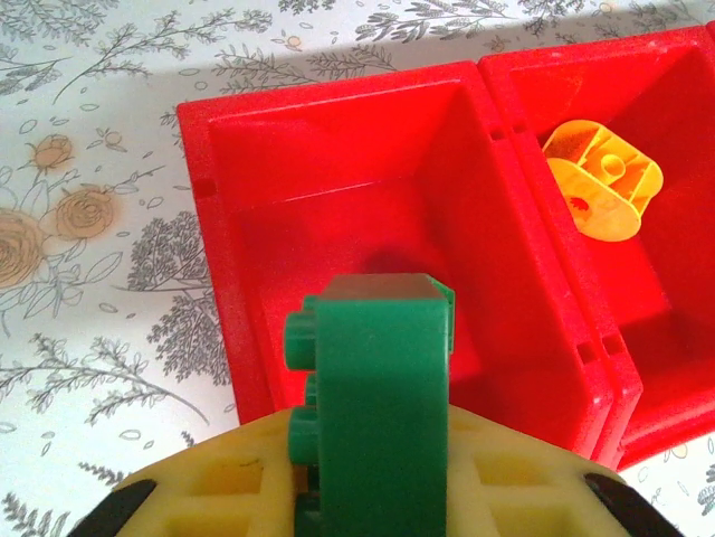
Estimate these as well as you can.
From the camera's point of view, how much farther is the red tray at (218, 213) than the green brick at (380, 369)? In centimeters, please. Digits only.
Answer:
8.1
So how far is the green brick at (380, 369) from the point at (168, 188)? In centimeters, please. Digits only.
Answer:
20.2
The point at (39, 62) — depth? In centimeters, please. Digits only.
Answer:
23.7
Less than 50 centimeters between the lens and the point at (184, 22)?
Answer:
Yes
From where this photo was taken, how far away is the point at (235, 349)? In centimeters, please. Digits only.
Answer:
13.3
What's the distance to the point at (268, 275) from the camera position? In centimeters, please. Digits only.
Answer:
21.8
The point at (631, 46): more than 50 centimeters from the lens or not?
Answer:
No
